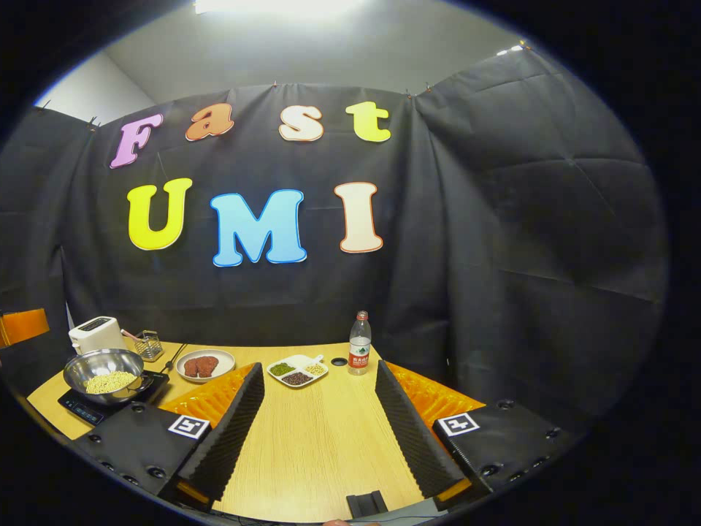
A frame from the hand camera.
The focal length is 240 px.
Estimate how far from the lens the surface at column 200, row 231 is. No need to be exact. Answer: 72 centimeters.
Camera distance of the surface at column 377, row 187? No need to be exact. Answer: 87 centimeters.
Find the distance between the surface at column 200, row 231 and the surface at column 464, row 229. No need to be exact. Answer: 96 centimeters.
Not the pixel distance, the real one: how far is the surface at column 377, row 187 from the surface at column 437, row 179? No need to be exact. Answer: 26 centimeters.
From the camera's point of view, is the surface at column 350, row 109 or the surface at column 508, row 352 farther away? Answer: The surface at column 350, row 109.
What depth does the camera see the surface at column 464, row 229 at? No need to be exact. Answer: 77 centimeters.
